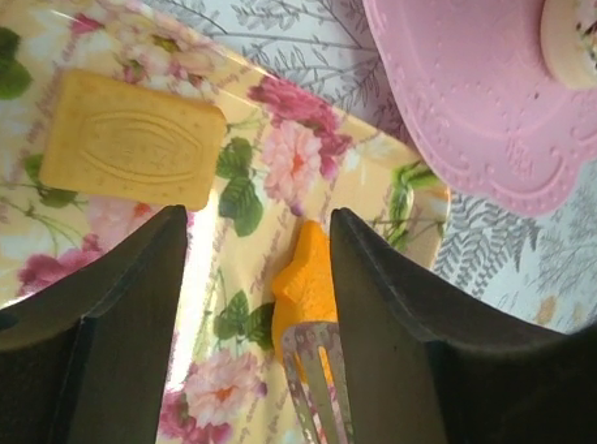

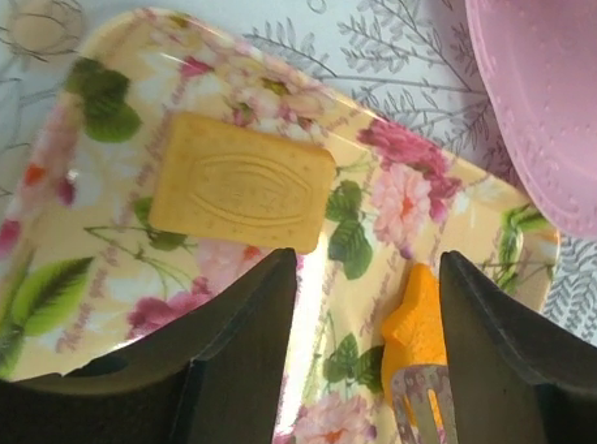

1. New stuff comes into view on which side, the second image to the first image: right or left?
right
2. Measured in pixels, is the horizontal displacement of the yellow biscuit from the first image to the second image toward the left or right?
right
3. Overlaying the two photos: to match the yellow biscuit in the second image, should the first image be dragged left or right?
right
